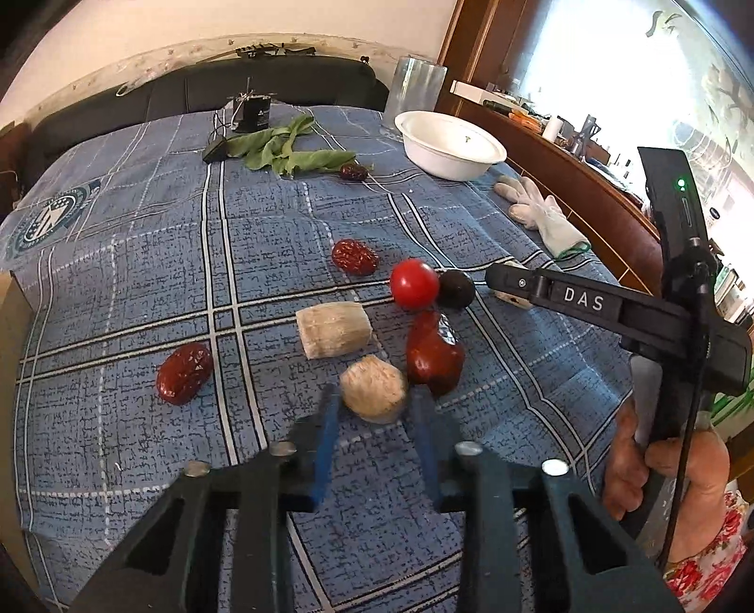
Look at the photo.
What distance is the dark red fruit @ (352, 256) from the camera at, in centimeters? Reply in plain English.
The z-distance from the camera to the dark red fruit @ (352, 256) is 17.6 centimeters.
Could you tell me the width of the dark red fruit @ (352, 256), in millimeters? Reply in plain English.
The dark red fruit @ (352, 256) is roughly 30 millimeters across.
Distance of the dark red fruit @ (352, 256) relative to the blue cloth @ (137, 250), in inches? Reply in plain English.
The segment joining the blue cloth @ (137, 250) and the dark red fruit @ (352, 256) has a length of 5.8 inches.
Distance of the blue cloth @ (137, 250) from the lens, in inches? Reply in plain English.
From the lens, the blue cloth @ (137, 250) is about 5.4 inches away.
